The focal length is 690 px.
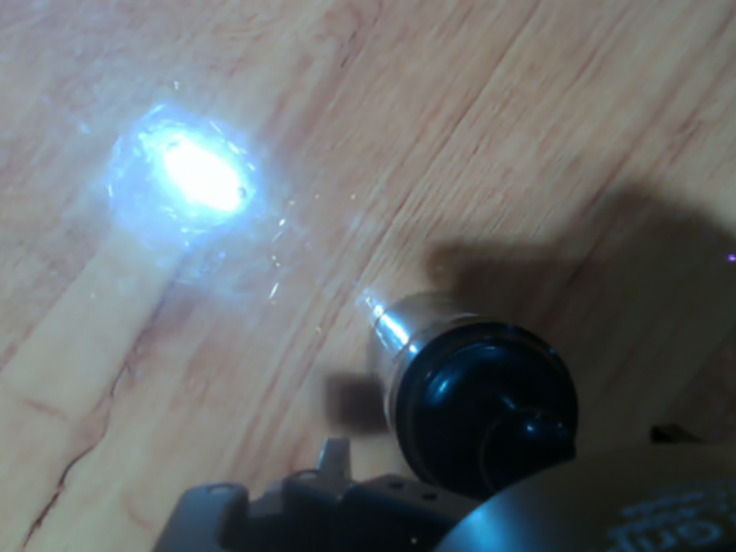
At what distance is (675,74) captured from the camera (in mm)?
347

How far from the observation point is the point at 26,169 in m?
0.323

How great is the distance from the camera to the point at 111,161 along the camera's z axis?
0.326 m

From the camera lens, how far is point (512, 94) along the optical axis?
0.340 m

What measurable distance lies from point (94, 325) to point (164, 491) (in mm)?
87

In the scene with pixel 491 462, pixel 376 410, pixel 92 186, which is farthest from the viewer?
pixel 376 410

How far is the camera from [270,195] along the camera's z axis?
33.3cm

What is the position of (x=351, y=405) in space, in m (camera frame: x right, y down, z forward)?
(-0.008, 0.065, 0.346)

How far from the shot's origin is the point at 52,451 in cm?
33.4

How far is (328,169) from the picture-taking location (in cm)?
33.5

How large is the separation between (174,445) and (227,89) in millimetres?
173

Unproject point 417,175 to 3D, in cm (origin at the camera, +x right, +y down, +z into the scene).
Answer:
(2.4, -4.9, 33.9)

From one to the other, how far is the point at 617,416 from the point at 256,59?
254 mm

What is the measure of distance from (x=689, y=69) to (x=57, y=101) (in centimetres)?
30.5

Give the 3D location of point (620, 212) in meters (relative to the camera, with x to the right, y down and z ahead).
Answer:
(0.128, -0.032, 0.350)

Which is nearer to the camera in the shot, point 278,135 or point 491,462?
point 491,462

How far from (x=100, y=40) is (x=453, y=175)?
6.91 inches

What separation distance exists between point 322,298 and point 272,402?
0.057 metres

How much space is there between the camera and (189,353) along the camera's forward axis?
0.336 meters

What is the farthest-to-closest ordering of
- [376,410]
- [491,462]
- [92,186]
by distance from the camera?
[376,410]
[92,186]
[491,462]

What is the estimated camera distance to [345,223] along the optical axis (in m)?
0.338

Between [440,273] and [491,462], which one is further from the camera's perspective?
[440,273]

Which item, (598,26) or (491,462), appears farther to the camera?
(598,26)
